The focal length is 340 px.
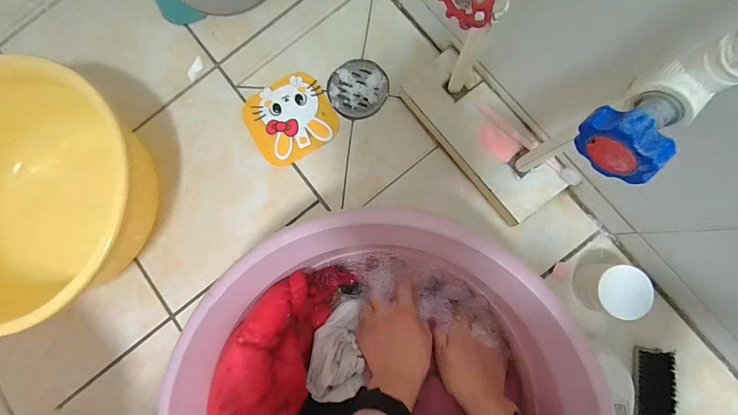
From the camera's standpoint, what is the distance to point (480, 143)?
496mm

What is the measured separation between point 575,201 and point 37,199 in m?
0.913

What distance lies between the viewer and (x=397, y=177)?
537 millimetres

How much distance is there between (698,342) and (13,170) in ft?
3.629

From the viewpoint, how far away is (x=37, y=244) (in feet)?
1.988

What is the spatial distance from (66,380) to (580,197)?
2.902ft

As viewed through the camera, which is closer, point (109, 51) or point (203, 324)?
point (203, 324)

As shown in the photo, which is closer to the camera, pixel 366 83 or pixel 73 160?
pixel 366 83

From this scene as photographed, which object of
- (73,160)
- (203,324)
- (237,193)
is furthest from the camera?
(73,160)

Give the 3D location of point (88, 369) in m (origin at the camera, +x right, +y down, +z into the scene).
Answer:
(-0.473, 0.274, 0.565)

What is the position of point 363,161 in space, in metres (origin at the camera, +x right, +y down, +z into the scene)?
(-0.010, -0.076, 0.553)

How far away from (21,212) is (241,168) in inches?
15.75

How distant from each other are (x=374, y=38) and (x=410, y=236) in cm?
37.6

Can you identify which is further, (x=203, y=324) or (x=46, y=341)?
(x=46, y=341)

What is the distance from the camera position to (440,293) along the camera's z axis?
431 mm

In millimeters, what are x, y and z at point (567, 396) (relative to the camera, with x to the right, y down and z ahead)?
(202, 193, 341)

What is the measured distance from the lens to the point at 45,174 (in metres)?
0.609

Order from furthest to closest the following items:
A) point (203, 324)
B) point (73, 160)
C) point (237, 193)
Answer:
point (73, 160), point (237, 193), point (203, 324)

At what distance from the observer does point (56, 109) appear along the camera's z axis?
0.607 m

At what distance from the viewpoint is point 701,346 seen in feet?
1.560

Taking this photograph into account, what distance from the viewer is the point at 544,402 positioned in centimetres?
38.3

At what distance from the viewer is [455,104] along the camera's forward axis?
508 millimetres

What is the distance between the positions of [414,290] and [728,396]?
47.4 cm
